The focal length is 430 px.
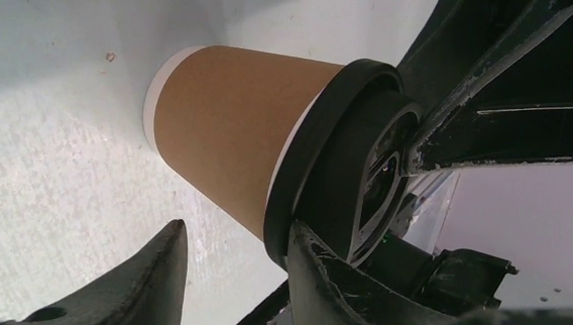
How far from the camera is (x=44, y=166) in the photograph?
16.6 cm

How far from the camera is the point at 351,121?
0.465ft

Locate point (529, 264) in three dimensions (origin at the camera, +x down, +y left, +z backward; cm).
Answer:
(17.3, -40.5, -76.8)

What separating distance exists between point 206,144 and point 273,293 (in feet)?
0.849

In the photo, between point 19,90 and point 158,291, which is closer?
point 158,291

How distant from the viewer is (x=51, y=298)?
194mm

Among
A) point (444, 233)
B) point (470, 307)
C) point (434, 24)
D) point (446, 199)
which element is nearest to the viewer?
point (434, 24)

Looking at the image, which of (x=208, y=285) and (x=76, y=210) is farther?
(x=208, y=285)

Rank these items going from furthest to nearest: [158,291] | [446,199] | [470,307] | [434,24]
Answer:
1. [446,199]
2. [470,307]
3. [434,24]
4. [158,291]

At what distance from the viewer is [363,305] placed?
0.253 ft

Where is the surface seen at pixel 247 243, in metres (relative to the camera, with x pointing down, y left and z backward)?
(0.060, 0.029, -0.316)

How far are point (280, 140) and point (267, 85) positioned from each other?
26 millimetres

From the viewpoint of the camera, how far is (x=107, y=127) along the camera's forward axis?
0.600 feet

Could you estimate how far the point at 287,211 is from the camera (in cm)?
13.5

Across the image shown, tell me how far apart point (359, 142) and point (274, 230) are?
0.038m

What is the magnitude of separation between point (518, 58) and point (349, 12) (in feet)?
0.494

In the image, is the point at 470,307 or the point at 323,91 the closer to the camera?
the point at 323,91

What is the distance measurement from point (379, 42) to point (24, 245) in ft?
0.947

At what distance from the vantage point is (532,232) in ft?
2.429

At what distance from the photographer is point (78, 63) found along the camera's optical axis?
161 mm

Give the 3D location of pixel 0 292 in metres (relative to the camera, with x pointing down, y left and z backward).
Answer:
(0.055, 0.122, -0.171)

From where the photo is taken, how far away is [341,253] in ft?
0.458

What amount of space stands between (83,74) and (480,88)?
0.505ft
